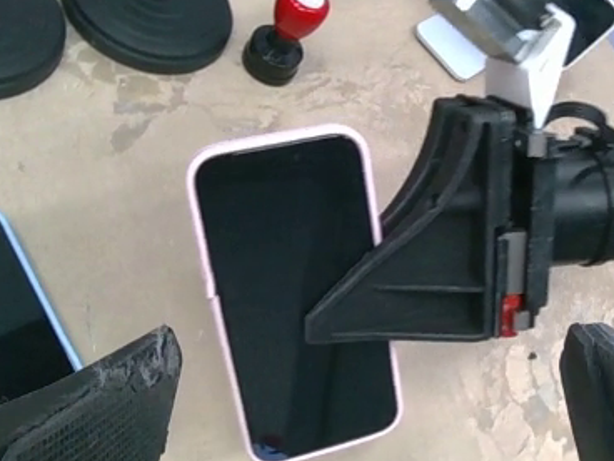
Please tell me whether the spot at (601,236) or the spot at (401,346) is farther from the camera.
the spot at (401,346)
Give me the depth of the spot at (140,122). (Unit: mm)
471 millimetres
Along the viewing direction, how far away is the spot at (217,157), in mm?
290 millimetres
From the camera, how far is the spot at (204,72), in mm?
511 millimetres
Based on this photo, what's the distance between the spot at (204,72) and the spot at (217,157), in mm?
237 millimetres
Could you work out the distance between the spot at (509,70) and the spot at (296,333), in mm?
145 millimetres
